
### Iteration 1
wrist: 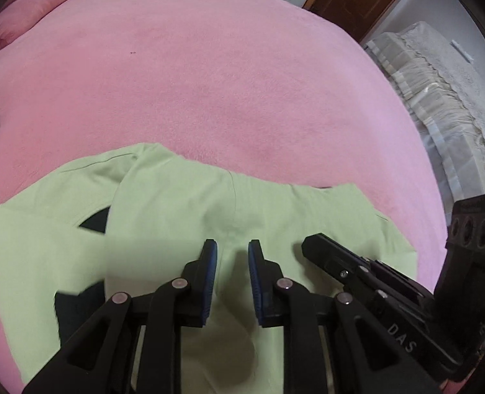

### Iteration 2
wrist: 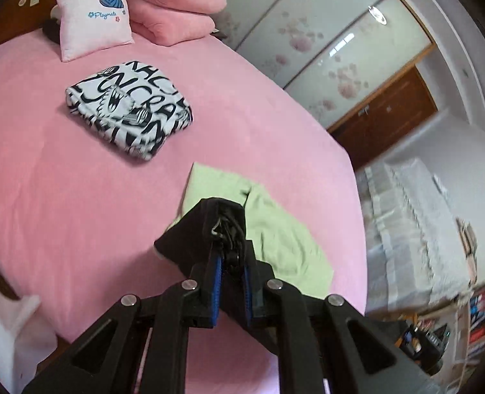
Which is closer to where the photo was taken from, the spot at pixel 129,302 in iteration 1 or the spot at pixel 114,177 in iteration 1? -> Pretty sure it's the spot at pixel 129,302 in iteration 1.
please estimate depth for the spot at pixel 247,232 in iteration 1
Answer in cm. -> Somewhere near 15.4cm.

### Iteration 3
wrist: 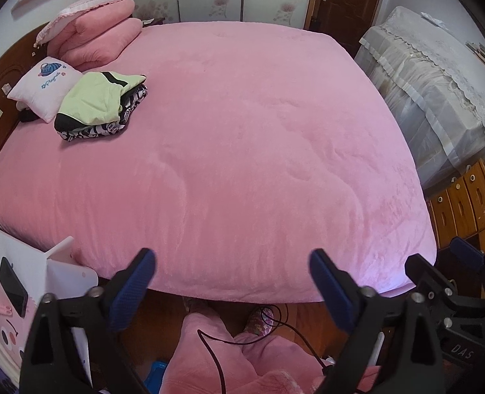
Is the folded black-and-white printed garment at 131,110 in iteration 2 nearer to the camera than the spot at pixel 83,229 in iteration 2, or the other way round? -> The spot at pixel 83,229 in iteration 2.
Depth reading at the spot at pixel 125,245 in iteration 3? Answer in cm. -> 41.1cm or so.
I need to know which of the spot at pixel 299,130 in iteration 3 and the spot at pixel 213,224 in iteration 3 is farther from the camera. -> The spot at pixel 299,130 in iteration 3, by depth.
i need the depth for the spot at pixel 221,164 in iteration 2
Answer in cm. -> The camera is 68.2cm from the spot at pixel 221,164 in iteration 2.
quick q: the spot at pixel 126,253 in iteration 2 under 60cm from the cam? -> Yes
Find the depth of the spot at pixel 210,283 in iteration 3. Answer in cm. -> That's 40.5cm.
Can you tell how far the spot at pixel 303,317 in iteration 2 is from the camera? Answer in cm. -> About 6.3cm from the camera.
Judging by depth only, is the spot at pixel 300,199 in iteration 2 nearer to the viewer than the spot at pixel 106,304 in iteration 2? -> No
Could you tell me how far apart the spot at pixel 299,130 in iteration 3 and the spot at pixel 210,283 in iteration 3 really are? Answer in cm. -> roughly 54.7cm
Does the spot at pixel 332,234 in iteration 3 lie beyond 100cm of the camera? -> No
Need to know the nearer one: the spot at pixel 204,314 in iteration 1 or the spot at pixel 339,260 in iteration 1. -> the spot at pixel 204,314 in iteration 1
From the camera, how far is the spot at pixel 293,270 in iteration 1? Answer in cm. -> 15.5cm.
